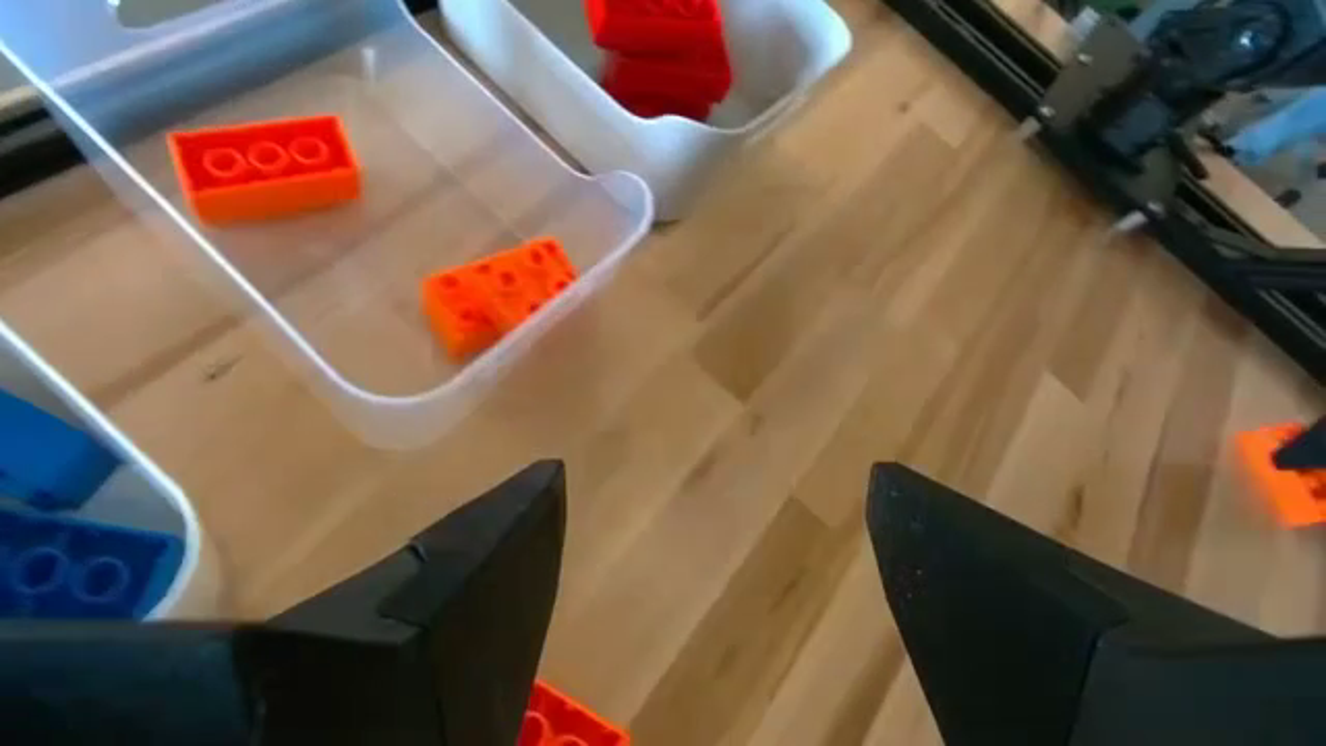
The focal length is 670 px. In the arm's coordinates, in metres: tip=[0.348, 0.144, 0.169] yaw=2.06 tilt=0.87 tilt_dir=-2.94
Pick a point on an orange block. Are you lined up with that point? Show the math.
Orange block: at (264, 168)
Spot straight below the gripper: (546, 629)
Gap right in the picture ≈ -0.136 m
Gap up in the picture ≈ 0.169 m
Picture right, in the arm's axes = (cos(yaw), sin(yaw)) = (cos(2.06), sin(2.06)) = (-0.470, 0.883)
Picture up, in the arm's axes = (-sin(yaw), cos(yaw)) = (-0.883, -0.470)
Move = gap right × picture right + gap up × picture up = -0.136 × (-0.470, 0.883) + 0.169 × (-0.883, -0.470) = (-0.085, -0.200) m
Target = tip + move = (0.348, 0.144) + (-0.085, -0.200) = (0.263, -0.056) m
Length of the move = √((-0.085)² + (-0.200)²) = 0.217 m
Lined up (within 0.02 m)? 0.217 ≥ 0.02, so no
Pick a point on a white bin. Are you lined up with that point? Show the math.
White bin: at (523, 38)
Spot straight below the gripper: (546, 629)
Gap right in the picture ≈ -0.042 m
Gap up in the picture ≈ 0.257 m
Picture right, in the arm's axes = (cos(yaw), sin(yaw)) = (cos(2.06), sin(2.06)) = (-0.470, 0.883)
Picture up, in the arm's axes = (-sin(yaw), cos(yaw)) = (-0.883, -0.470)
Move = gap right × picture right + gap up × picture up = -0.042 × (-0.470, 0.883) + 0.257 × (-0.883, -0.470) = (-0.207, -0.158) m
Target = tip + move = (0.348, 0.144) + (-0.207, -0.158) = (0.141, -0.014) m
Length of the move = √((-0.207)² + (-0.158)²) = 0.260 m
Lined up (within 0.02 m)? 0.260 ≥ 0.02, so no
